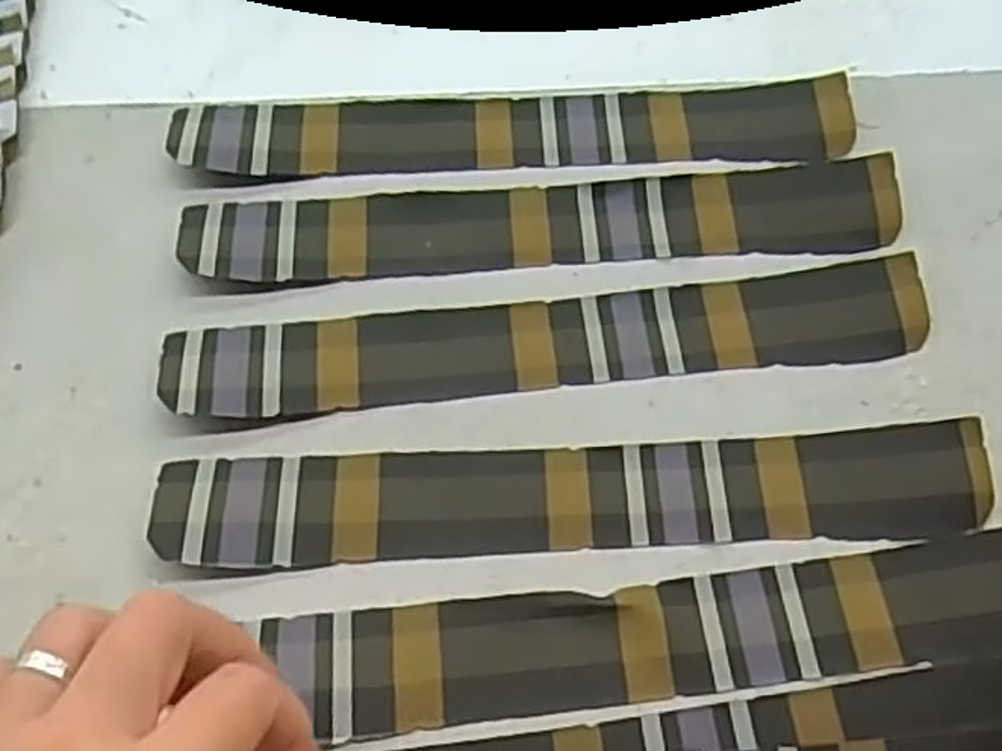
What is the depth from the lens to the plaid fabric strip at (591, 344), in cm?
32.8
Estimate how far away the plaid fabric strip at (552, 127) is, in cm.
36.8
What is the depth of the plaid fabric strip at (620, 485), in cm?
30.3
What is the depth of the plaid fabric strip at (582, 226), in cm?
34.8
